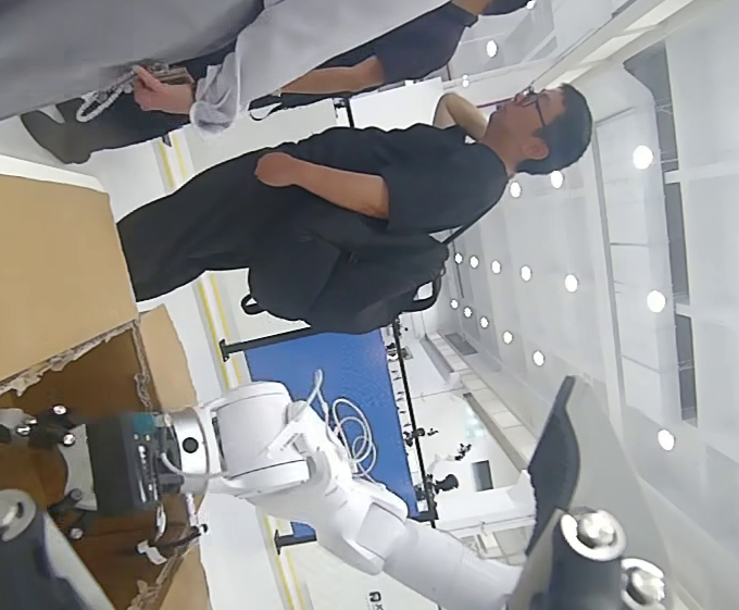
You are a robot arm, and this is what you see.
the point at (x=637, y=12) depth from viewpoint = 3.83m.
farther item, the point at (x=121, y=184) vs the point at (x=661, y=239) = The point at (x=661, y=239).
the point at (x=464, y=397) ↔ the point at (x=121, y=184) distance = 4.90m.
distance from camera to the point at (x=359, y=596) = 3.49m.
